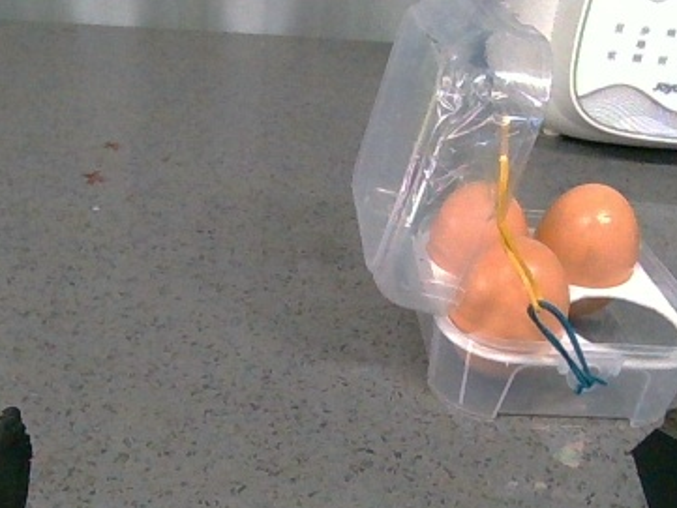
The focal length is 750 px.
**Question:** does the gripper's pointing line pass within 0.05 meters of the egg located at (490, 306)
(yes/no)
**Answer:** No

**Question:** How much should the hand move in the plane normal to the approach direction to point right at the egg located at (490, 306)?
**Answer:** Right by 0.068 meters; down by 0.067 meters

